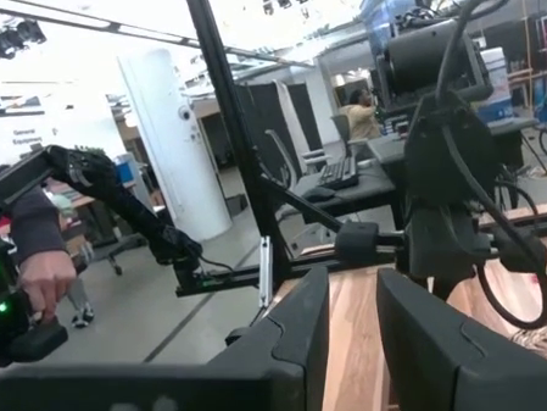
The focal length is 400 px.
Does the spot at (115, 362) or the spot at (264, 357) sit farther from the camera?
the spot at (115, 362)

Estimate the distance that separates the spot at (430, 128) and the spot at (264, 357).
about 0.24 metres

Need to know the nearer one: the spot at (380, 178) or the spot at (84, 348).
the spot at (380, 178)

Looking at this photo, what's the depth of the spot at (430, 128)?
about 0.26 metres

Are the camera and the spot at (98, 256) separated by more than 1.9 metres?
yes

Depth reading at the spot at (158, 160)?
about 4.15 metres

If you measured straight from the spot at (380, 178) to the spot at (158, 160) with a ruler, what would you get?
about 3.30 metres

Please give distance of the spot at (115, 362) from the spot at (98, 256).
about 2.18 metres

